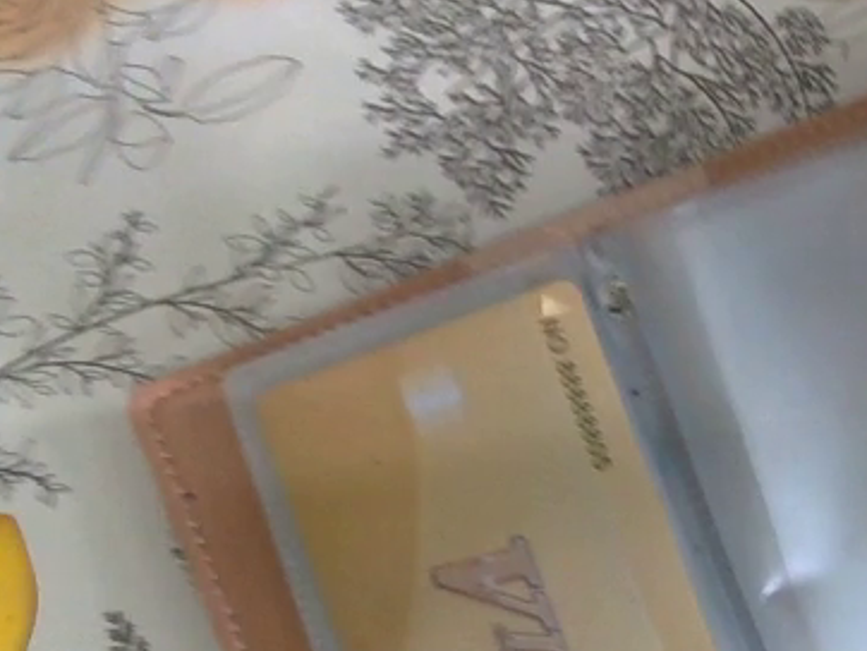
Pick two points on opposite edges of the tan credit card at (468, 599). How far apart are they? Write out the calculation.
Actual size: about 5.5 cm
Edges: (340, 646), (668, 527)
Size in pixels = sqrt((668 - 340)^2 + (646 - 527)^2) = 349 px
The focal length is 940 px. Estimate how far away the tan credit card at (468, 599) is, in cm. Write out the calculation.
Depth = focal length * actual size / size in pixels = 940 * 5.5 / 349 = 14.8 cm
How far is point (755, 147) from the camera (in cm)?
16.0
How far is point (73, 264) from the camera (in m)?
0.156
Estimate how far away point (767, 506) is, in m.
0.148
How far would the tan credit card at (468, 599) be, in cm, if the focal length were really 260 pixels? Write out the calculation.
Depth = focal length * actual size / size in pixels = 260 * 5.5 / 349 = 4.1 cm
